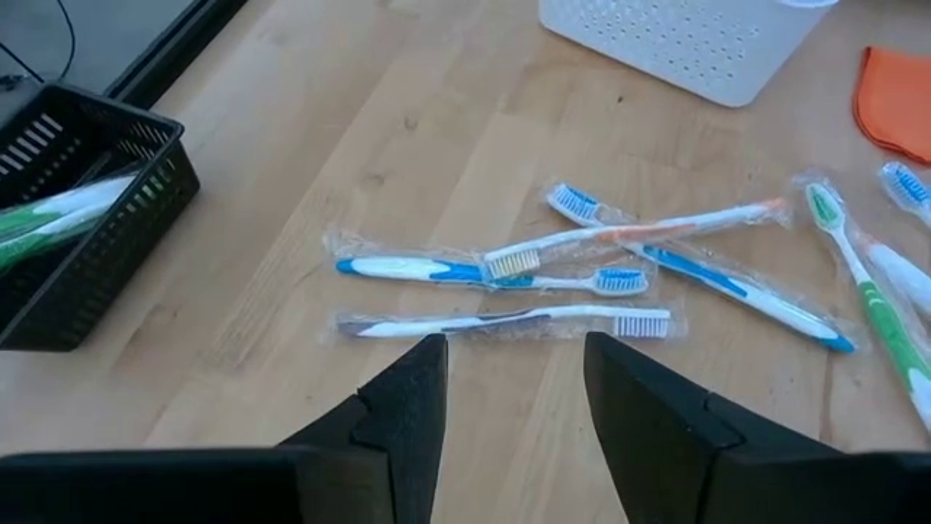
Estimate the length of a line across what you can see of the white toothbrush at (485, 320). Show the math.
Real size ≈ 19.0 cm
Edges: (338, 320), (672, 321)
Apparent size = √((672 - 338)² + (321 - 320)²) = 334 px
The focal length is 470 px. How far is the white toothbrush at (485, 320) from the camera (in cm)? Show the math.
Depth = focal length × real size / apparent size = 470 × 19.0 / 334 = 26.7 cm
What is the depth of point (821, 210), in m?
0.278
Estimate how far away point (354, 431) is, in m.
0.063
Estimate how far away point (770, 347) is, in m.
0.255
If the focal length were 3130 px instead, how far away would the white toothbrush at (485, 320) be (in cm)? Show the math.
Depth = focal length × real size / apparent size = 3130 × 19.0 / 334 = 178.1 cm
